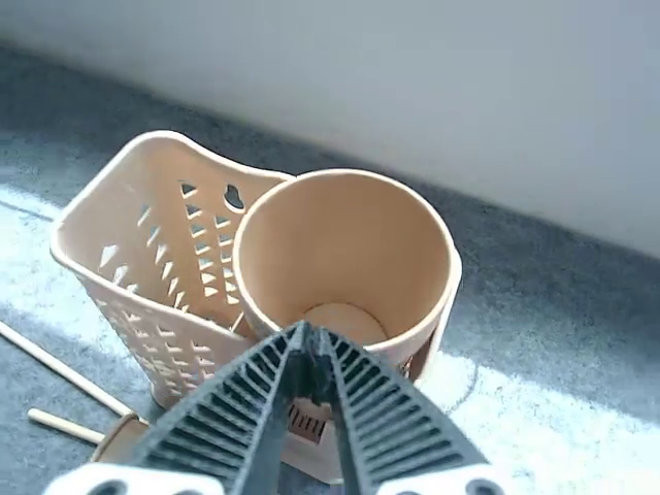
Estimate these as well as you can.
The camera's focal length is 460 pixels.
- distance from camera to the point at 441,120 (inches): 14.6
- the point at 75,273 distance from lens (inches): 6.8
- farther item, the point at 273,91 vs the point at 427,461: point at 273,91
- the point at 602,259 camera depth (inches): 15.8
